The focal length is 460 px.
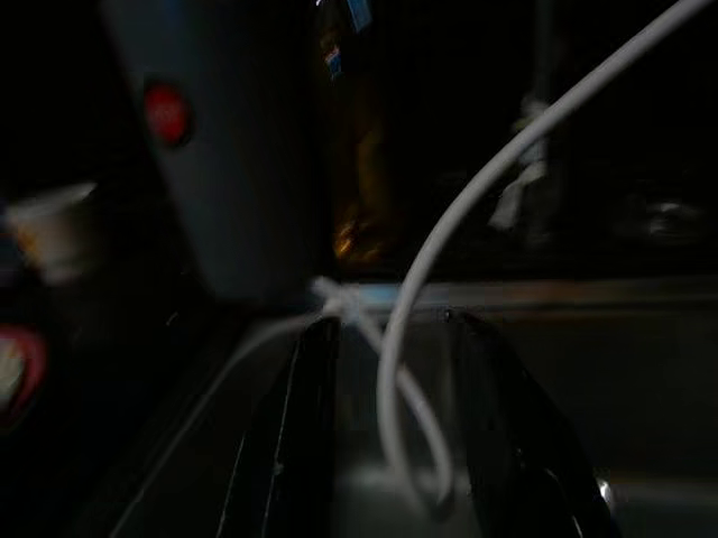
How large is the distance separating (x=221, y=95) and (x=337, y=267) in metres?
0.181

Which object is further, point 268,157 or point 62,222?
point 62,222

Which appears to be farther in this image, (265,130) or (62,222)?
(62,222)

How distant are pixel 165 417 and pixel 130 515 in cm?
5.9

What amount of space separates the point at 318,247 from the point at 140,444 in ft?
0.673

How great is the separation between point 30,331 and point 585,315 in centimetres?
46.7

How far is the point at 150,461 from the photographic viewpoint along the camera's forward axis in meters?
0.274

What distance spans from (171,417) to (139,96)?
23.0 centimetres

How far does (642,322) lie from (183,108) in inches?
14.80

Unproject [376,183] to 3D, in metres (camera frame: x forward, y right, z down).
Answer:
(0.394, 0.018, -0.067)

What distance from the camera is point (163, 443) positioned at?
0.286 metres

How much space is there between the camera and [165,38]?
309 mm

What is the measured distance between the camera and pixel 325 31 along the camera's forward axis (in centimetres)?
34.4

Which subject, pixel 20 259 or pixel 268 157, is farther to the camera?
pixel 20 259

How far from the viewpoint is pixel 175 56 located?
31.2 cm

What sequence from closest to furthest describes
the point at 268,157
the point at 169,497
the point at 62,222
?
the point at 169,497
the point at 268,157
the point at 62,222

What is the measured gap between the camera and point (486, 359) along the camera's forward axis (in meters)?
0.082

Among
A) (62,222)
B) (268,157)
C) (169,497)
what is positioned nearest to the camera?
(169,497)

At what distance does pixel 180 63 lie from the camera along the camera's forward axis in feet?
1.028

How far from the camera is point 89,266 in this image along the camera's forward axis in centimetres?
48.5

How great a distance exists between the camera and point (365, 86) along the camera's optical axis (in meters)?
0.365

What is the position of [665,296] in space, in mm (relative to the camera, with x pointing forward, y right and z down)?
(344, 238, 28)

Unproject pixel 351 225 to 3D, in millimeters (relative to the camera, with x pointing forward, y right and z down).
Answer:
(413, -4, -32)
